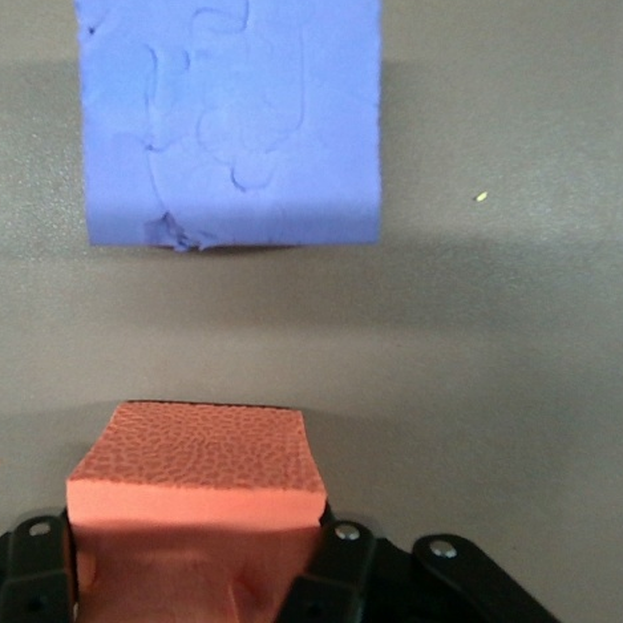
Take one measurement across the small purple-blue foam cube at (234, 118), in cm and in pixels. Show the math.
Physical size ≈ 6.0 cm
Endpoints: (81, 118), (379, 118)
Apparent size = 379 - 81 = 298 px
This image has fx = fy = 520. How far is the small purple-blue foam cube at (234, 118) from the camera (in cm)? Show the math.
Depth = focal length * physical size / apparent size = 520 * 6.0 / 298 = 10.5 cm
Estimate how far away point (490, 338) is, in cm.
17.2
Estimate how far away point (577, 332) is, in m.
0.172
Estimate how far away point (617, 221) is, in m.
0.168
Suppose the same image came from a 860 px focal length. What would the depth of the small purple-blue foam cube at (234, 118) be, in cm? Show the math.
Depth = focal length * physical size / apparent size = 860 * 6.0 / 298 = 17.3 cm
